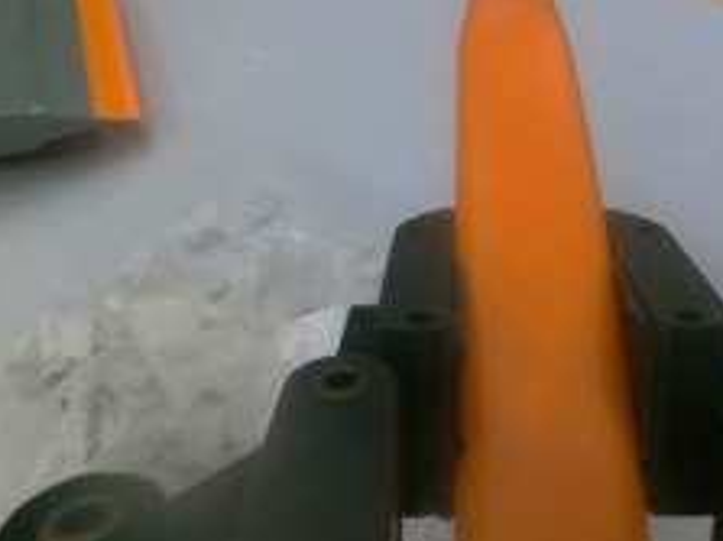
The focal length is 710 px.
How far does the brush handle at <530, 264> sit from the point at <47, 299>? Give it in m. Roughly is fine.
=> 0.21 m
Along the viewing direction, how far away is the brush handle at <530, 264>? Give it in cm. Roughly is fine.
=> 9 cm
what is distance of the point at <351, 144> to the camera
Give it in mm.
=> 284 mm
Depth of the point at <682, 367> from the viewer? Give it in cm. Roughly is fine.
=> 7 cm
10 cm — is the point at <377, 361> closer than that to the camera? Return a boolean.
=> True
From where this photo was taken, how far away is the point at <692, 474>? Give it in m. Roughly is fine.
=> 0.07 m
